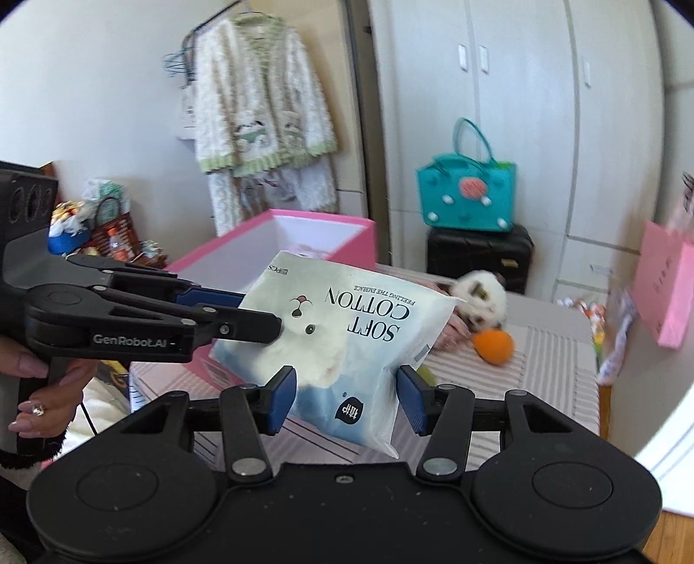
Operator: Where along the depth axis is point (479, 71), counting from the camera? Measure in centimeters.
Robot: 80cm
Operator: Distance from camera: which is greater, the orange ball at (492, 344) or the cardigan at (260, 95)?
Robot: the cardigan
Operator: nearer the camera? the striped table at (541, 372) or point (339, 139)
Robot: the striped table at (541, 372)
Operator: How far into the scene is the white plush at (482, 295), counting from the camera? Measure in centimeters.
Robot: 37cm
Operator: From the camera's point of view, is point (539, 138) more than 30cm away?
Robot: yes
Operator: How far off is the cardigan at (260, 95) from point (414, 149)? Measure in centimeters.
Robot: 60cm
